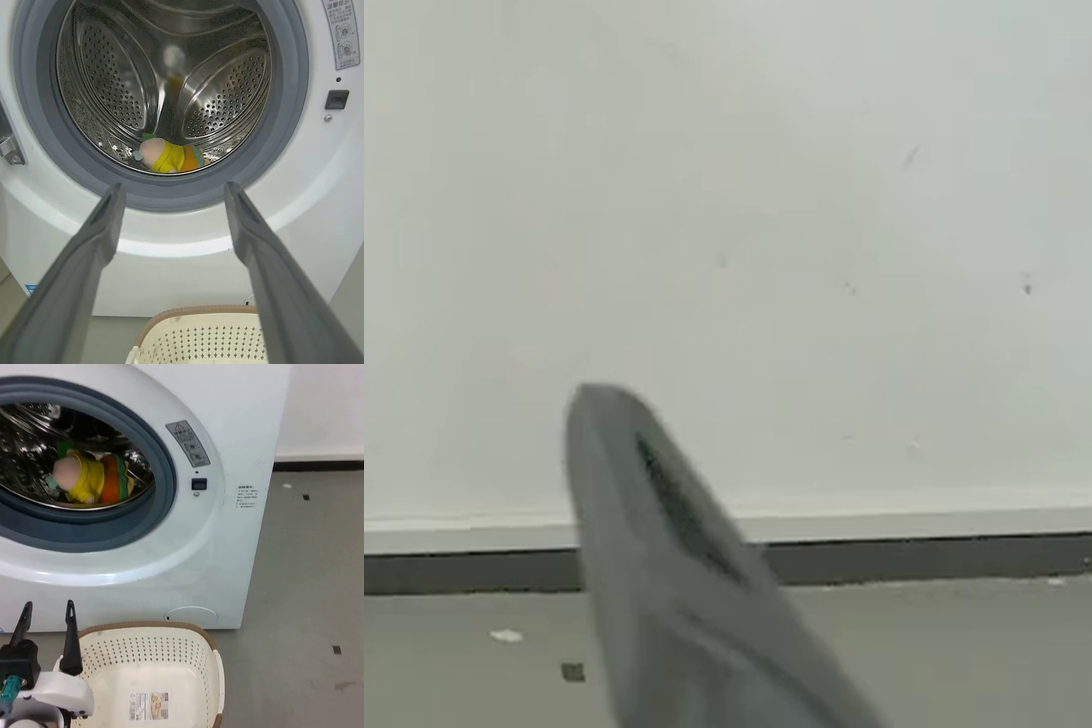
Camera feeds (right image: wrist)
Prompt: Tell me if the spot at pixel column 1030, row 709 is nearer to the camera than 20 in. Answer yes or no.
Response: no

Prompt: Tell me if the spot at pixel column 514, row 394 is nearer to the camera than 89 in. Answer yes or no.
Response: yes

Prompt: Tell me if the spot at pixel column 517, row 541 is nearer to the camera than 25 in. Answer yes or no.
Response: no

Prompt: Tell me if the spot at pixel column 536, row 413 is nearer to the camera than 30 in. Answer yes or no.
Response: no

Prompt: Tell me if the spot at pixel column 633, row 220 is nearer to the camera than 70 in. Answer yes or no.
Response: yes

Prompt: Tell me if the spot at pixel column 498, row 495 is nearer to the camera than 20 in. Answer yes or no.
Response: no

